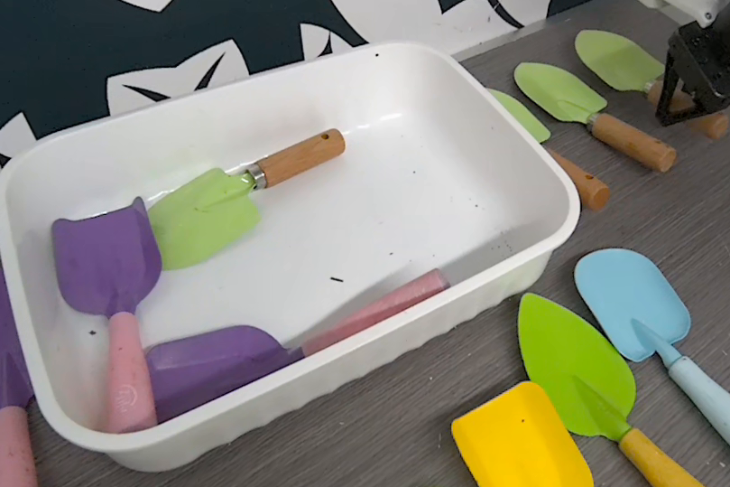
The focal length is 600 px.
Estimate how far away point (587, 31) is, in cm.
71.4
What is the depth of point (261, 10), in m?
0.53
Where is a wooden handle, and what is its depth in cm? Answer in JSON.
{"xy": [615, 134], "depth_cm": 56.3}
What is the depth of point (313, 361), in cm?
32.8
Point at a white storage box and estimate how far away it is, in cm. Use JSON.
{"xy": [441, 191], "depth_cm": 51.6}
